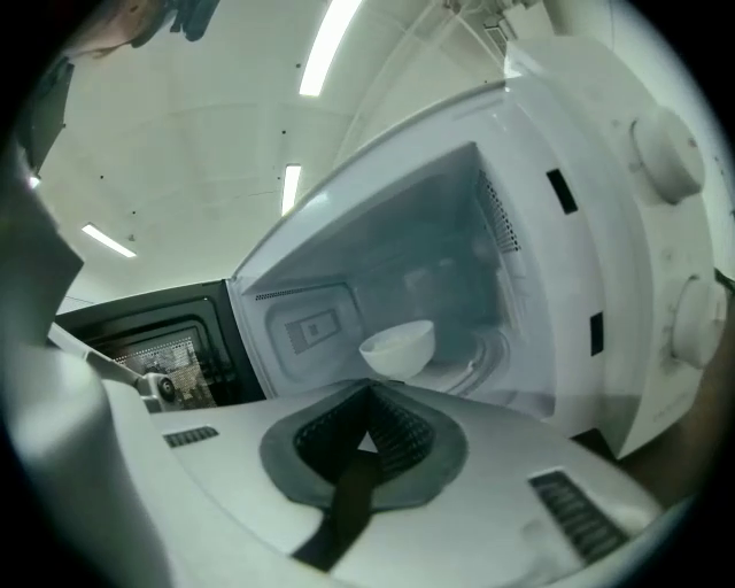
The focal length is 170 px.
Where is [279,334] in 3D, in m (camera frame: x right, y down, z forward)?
(-0.139, 0.068, 0.248)

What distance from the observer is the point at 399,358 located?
16.2 centimetres

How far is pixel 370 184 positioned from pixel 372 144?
2.7 centimetres

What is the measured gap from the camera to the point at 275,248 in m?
0.15

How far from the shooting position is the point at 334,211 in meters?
0.11

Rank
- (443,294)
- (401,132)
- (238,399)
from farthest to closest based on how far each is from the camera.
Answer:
1. (443,294)
2. (238,399)
3. (401,132)

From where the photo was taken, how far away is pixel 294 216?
0.13 m

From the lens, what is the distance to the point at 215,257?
2.62 m

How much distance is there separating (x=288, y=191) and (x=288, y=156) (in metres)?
0.58

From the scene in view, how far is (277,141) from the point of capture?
1807 millimetres

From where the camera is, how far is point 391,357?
16.3 centimetres

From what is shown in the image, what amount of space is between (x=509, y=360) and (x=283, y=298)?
0.31 metres

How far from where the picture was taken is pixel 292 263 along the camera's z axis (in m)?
0.17

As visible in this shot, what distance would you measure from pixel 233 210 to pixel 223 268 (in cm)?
110.9

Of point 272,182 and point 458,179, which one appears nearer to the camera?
point 458,179

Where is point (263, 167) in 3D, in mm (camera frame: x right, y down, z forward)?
(-1640, -1934, 2111)

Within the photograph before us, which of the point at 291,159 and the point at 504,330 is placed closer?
the point at 504,330
